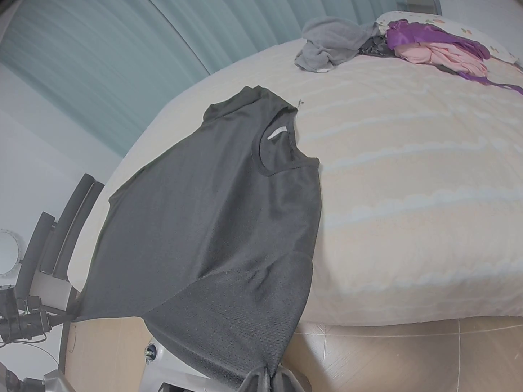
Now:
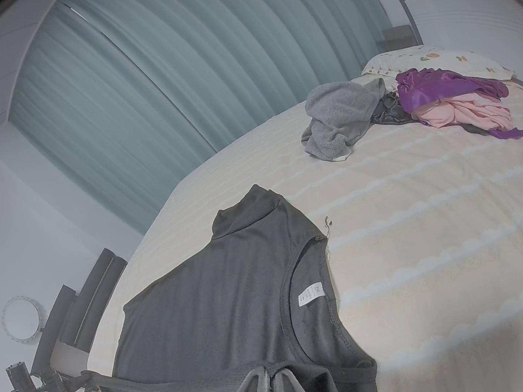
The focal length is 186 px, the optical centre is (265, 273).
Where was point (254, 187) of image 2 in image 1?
[245, 88]
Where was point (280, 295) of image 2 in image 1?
[253, 139]
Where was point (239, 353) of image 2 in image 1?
[215, 180]
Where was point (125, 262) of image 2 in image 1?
[103, 185]
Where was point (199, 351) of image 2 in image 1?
[180, 192]
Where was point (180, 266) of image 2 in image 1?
[169, 150]
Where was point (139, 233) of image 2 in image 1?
[121, 158]
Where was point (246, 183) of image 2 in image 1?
[238, 89]
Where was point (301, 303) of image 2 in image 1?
[269, 139]
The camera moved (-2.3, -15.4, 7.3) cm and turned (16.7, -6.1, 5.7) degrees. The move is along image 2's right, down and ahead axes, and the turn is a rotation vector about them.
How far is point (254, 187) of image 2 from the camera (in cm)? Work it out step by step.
Same point in image 1: (245, 88)
Lens distortion: too large to triangulate
Depth by eye ≈ 42.1 cm
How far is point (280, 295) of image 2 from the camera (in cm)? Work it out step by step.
Same point in image 1: (253, 139)
Lens distortion: too large to triangulate
Depth by eye ≈ 23.3 cm
